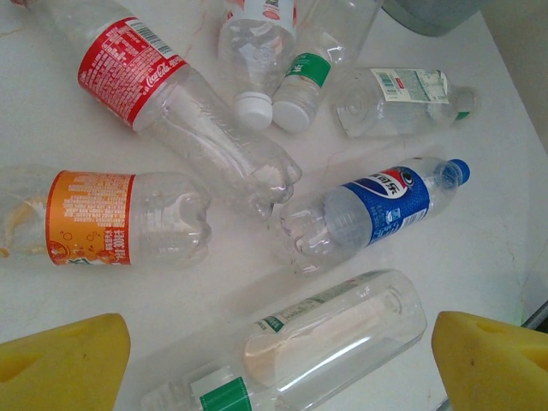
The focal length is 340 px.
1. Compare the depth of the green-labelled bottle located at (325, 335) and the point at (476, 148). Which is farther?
the point at (476, 148)
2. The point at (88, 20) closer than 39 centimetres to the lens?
yes
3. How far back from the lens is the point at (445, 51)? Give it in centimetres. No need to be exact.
47 centimetres
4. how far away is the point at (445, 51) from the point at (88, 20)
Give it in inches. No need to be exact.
18 inches
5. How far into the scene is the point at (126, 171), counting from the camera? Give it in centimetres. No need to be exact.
25 centimetres
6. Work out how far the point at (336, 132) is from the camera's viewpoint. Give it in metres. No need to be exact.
0.35 metres
